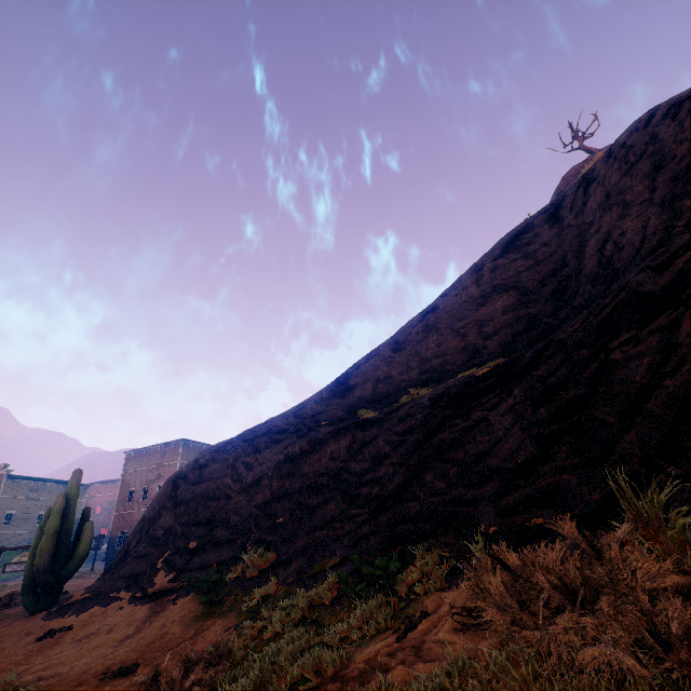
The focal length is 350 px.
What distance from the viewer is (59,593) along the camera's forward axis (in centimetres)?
1053

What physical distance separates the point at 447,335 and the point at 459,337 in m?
0.70

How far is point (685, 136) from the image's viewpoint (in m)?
7.74

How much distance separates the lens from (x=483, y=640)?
2.35 meters

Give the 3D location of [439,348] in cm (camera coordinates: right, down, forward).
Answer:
(372, 11, 1361)

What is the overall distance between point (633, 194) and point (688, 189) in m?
1.77

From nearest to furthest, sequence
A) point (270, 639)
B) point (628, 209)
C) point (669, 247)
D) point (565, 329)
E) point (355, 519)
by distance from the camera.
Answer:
1. point (270, 639)
2. point (669, 247)
3. point (565, 329)
4. point (355, 519)
5. point (628, 209)

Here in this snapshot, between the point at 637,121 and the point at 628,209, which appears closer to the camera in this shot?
the point at 628,209

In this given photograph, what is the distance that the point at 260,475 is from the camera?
39.2ft

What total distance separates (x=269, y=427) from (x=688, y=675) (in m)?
15.2

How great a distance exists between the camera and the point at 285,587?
6.19 metres

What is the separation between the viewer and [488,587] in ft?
6.26

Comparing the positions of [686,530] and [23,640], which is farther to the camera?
[23,640]

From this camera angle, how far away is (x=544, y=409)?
17.9ft

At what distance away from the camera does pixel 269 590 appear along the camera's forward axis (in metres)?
6.25

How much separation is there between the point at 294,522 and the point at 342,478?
5.30ft

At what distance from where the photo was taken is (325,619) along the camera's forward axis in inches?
180

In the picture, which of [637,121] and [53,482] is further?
[53,482]

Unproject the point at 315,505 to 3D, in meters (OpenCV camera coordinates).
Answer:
(-0.77, 4.15, 8.95)

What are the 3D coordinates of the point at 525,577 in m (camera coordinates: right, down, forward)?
(1.10, 1.41, 2.11)

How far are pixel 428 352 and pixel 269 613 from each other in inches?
413

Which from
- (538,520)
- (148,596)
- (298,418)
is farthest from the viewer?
(298,418)

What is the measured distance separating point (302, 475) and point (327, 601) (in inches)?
228
